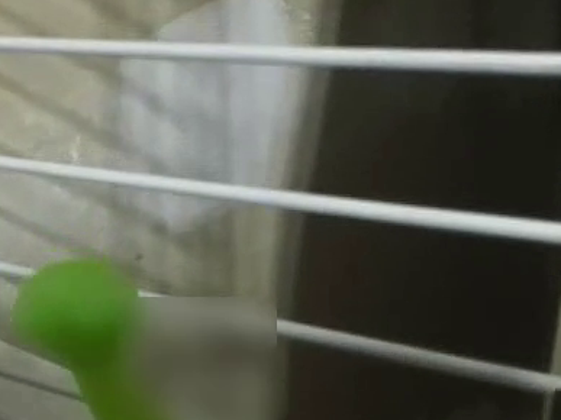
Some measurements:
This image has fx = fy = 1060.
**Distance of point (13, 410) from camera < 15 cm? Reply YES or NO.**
NO

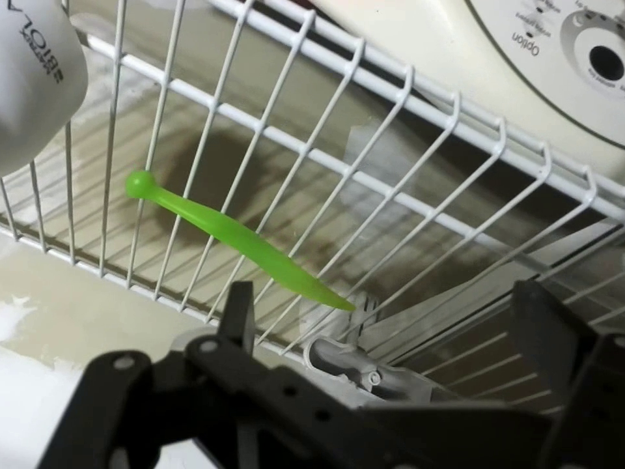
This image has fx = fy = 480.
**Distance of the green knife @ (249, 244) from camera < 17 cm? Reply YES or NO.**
NO

